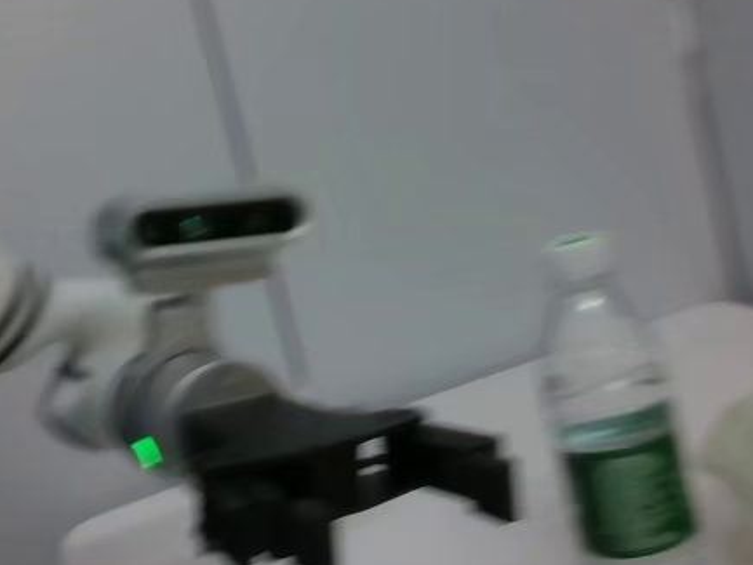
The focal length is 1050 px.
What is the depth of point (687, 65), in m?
0.93
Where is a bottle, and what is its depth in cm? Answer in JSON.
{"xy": [606, 381], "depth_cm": 49.4}
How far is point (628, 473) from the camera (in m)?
0.49
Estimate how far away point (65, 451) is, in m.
0.86
